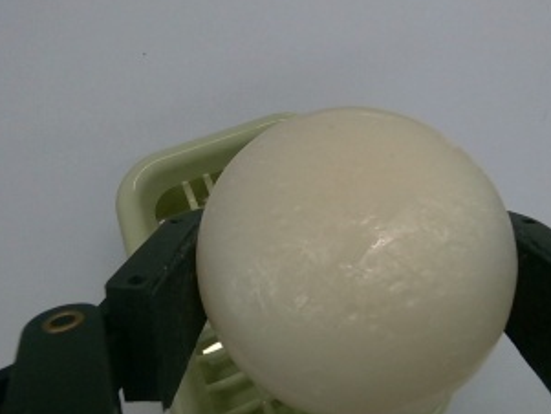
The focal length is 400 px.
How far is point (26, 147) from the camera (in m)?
0.188
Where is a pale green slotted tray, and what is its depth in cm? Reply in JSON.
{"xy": [222, 403], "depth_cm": 12.7}
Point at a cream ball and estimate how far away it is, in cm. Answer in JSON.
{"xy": [356, 253], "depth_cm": 6.8}
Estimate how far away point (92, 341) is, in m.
0.060
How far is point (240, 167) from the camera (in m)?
0.083
